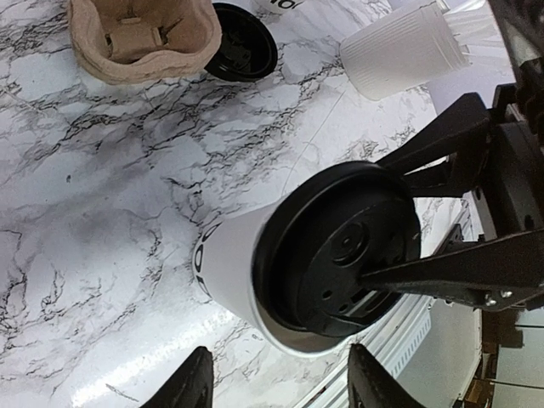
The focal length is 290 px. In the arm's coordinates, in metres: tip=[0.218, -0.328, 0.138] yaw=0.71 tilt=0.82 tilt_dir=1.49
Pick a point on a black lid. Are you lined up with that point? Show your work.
Black lid: at (246, 57)
Going straight down, the gripper lands at: (173, 299)
Gap right in the picture ≈ 0.059 m
Gap up in the picture ≈ 0.218 m
Picture right, in the arm's axes = (cos(yaw), sin(yaw)) = (cos(0.71), sin(0.71)) = (0.758, 0.652)
Picture up, in the arm's axes = (-sin(yaw), cos(yaw)) = (-0.652, 0.758)
Move = gap right * picture right + gap up * picture up = 0.059 * (0.758, 0.652) + 0.218 * (-0.652, 0.758) = (-0.097, 0.204) m
Goal = tip + move = (0.218, -0.328) + (-0.097, 0.204) = (0.121, -0.124) m
Length of the move = sqrt((-0.097)^2 + 0.204^2) = 0.226 m
Lined up (within 0.02 m)? 0.226 >= 0.02, so no
